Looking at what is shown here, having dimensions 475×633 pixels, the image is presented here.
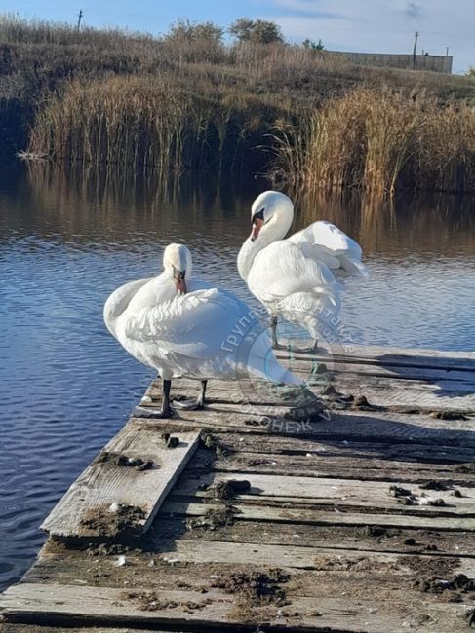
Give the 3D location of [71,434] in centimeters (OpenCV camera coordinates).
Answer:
(-111, 80, 682)

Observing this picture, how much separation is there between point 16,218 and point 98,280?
5.62 metres

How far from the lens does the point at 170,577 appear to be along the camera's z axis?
3.77m

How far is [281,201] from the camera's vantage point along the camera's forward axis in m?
9.29

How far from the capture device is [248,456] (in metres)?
5.30

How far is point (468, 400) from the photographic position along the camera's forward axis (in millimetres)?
6637

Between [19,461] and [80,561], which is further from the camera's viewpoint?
[19,461]

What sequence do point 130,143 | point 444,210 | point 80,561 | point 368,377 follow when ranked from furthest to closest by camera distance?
1. point 130,143
2. point 444,210
3. point 368,377
4. point 80,561

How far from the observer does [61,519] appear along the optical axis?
4.12 metres

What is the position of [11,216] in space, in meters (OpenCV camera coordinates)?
(-3.94, -1.74, 17.70)

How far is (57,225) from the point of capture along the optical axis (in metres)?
17.0

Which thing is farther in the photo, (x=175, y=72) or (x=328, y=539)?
(x=175, y=72)

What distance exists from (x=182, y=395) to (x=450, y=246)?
12182mm

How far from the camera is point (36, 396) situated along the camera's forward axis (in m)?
7.54

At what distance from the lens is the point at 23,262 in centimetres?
1339

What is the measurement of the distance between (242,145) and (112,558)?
29.2 metres

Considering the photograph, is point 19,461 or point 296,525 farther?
point 19,461

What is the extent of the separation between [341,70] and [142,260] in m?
33.8

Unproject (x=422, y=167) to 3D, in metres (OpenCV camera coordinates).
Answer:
(4.63, -3.74, 25.44)

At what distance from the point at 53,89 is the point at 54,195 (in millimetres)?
17490

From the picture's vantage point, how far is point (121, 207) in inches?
795

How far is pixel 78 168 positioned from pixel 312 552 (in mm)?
24721

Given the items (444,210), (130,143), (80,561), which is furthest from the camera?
(130,143)
